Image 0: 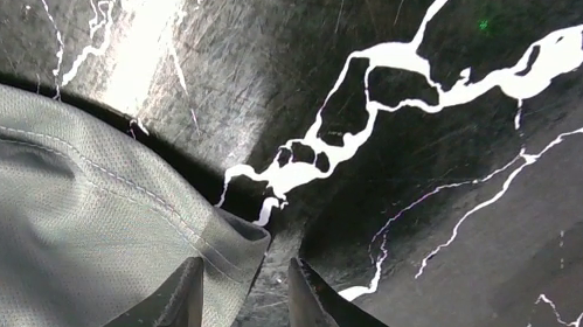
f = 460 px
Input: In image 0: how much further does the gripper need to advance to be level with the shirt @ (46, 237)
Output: Approximately 1.4 cm.
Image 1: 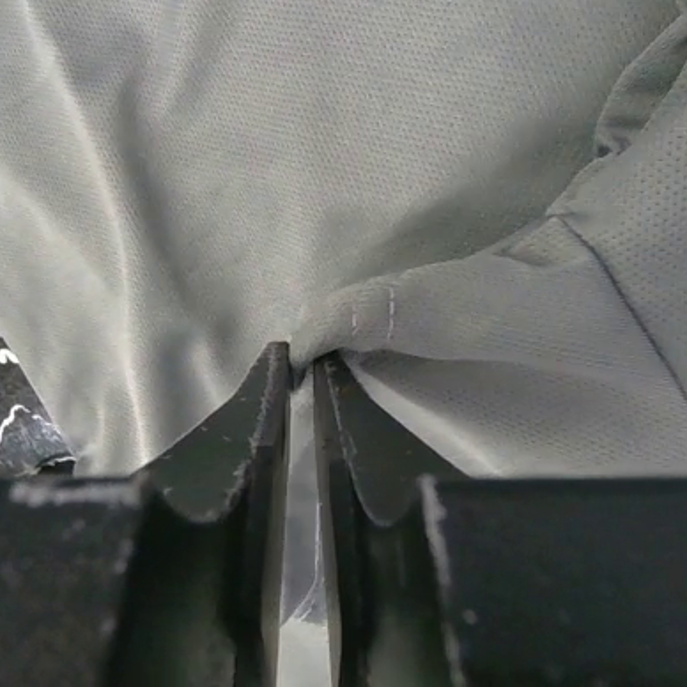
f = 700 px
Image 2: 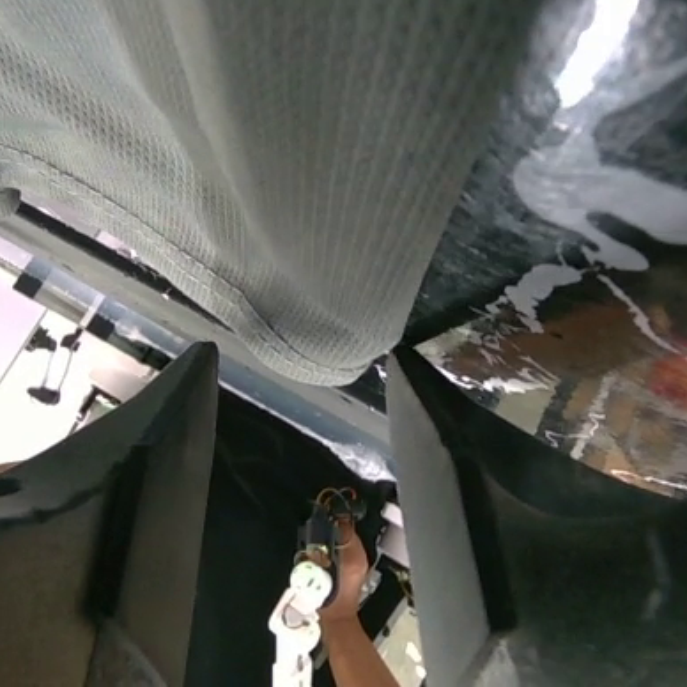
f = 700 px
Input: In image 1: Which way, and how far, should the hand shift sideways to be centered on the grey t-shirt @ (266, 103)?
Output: That's 0.8 cm to the left.
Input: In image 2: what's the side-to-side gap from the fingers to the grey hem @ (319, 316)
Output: It's 0.4 cm to the right.
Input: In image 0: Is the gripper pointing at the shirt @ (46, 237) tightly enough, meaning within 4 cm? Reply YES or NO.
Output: NO
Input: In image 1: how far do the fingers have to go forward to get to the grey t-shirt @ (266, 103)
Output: It's 6.0 cm.
